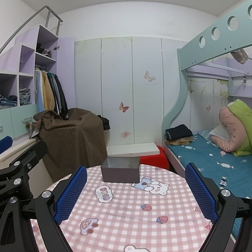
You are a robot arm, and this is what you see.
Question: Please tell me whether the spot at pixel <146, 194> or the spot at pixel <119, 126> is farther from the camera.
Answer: the spot at pixel <119, 126>

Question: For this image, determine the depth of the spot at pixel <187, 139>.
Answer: 1.52 m

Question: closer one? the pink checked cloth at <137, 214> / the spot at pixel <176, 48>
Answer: the pink checked cloth at <137, 214>

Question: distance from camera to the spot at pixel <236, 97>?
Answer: 1.48 m

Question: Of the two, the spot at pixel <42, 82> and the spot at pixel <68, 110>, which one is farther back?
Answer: the spot at pixel <68, 110>

